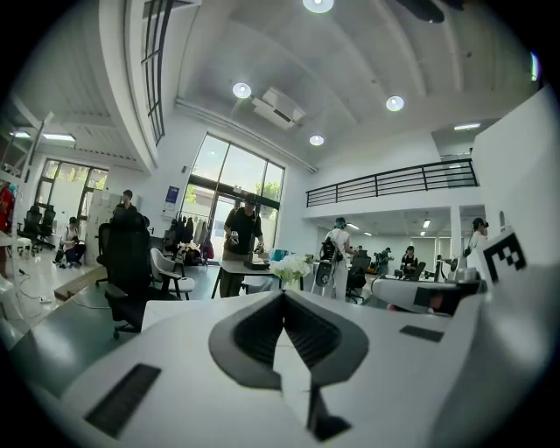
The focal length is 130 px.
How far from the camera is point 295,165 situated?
18.086 ft

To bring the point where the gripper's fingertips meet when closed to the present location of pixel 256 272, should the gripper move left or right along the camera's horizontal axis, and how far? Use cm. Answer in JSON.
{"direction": "left", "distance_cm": 27.8}

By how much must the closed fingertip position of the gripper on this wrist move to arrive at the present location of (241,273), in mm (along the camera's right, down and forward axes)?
(-412, 455, 1213)

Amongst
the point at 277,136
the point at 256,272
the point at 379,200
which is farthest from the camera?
the point at 277,136

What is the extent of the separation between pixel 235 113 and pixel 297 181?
3571 mm

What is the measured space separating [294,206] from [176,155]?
4.48m

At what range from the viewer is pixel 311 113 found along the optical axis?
3836 mm

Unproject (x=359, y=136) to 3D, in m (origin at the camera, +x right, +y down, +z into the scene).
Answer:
(3.009, -3.384, 4.041)

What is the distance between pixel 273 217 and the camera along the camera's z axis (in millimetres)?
5149

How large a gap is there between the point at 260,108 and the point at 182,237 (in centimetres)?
445.0

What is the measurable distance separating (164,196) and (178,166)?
36.75 inches

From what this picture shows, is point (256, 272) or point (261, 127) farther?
point (261, 127)

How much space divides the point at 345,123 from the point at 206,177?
5.30 meters

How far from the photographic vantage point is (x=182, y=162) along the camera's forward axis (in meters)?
3.06

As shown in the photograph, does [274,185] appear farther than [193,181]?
Yes

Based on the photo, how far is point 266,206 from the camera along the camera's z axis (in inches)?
195.96

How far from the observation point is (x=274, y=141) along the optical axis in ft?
14.91

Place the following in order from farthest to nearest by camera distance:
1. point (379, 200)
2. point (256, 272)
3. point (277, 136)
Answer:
point (277, 136) → point (379, 200) → point (256, 272)

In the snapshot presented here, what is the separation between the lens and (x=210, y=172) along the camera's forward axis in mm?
3743

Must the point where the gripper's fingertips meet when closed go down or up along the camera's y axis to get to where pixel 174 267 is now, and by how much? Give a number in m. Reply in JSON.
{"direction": "down", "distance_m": 0.463}

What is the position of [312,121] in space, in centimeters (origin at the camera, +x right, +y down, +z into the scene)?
(122.4, -392.6, 413.2)

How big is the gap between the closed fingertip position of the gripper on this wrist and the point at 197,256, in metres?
4.02

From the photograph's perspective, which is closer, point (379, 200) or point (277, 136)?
point (379, 200)

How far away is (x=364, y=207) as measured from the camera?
3577 millimetres

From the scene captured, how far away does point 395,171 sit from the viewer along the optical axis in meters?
2.92

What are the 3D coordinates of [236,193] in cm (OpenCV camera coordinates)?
(-146.6, -106.9, 426.4)

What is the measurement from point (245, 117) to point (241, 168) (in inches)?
73.32
